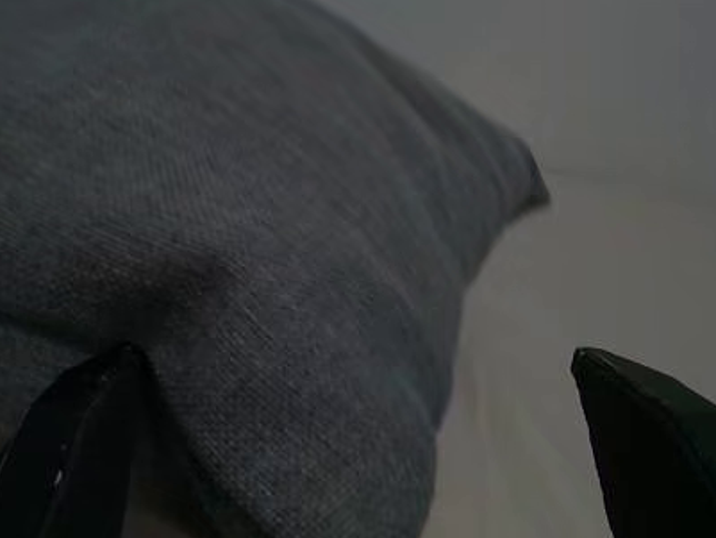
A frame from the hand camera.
Camera-to-spot at (425, 392) range? (in centimeters) No need to be exact.
13

Of the spot at (436, 168) and the spot at (177, 99), which lies nearer to the camera?
spot at (177, 99)

distance camera the spot at (16, 20)
(in centimeters) No need to be exact.
14

